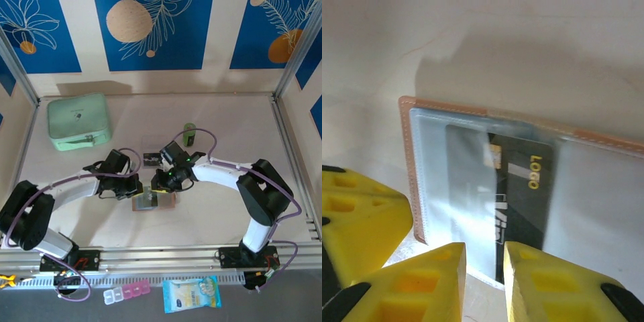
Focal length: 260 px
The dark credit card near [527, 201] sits 4.6 inches from the camera.
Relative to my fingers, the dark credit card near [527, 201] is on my right.
